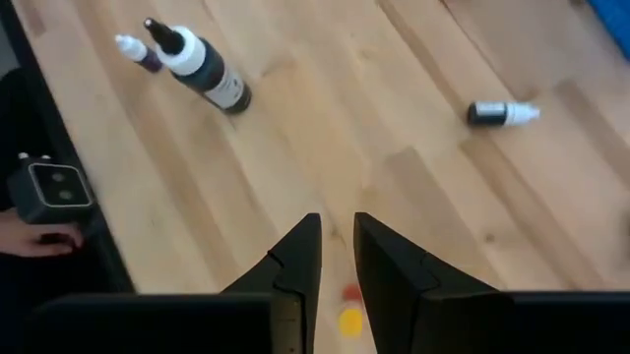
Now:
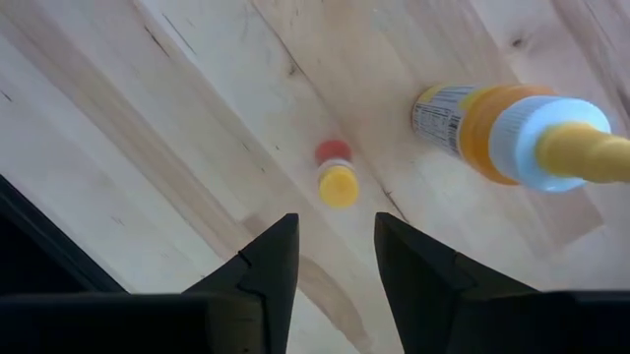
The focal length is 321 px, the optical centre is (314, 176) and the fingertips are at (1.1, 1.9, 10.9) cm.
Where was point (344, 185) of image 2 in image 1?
[354, 320]
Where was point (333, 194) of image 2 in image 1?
[346, 324]
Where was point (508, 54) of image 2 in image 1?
[484, 246]
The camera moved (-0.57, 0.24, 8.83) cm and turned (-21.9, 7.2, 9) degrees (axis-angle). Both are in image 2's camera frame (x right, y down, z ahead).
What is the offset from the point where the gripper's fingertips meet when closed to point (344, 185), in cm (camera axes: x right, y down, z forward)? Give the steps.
Match in image 1: (354, 320)
Lens distortion: small, but the parallax is too slight for a reliable depth
Estimated depth ≈ 12.7 cm
Right of the camera = (x − centre x) × depth ÷ focal length = (344 − 314) × 12.7 ÷ 321 = 1.2 cm
Down from the camera = (y − centre y) × depth ÷ focal length = (185 − 176) × 12.7 ÷ 321 = 0.4 cm
From the fingertips = (right, down, depth) − fingertips = (1.2, 0.4, 12.7) − (1.1, 1.9, 10.9) = (0.1, -1.5, 1.8) cm
Between the fingers? no
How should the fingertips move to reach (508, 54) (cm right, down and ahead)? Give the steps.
Match in image 1: (484, 246)
Lens distortion: small
Without the rotation = (484, 246) rotated by (21.9, -7.2, -9) degrees = (435, 98)
Disparity in x = 435 − 508 = -73 px
Pixels from centre = 435 − 314 = 121 px
Depth = (focal length × move right − pixels from centre × move ahead) ÷ disparity = (321 × (-0.57) − 121 × 8.83) ÷ (-73) = (-182.97 − 1068.43) ÷ (-73) = -1251.4 ÷ (-73) = 17.1 cm
Right of the camera ≈ 10.5 cm
Down from the camera ≈ -6.6 cm
From the fingertips = (right, down, depth) − fingertips = (10.5, -6.6, 17.1) − (1.1, 1.9, 10.9) = (9.4, -8.5, 6.2) cm
Between the fingers? no
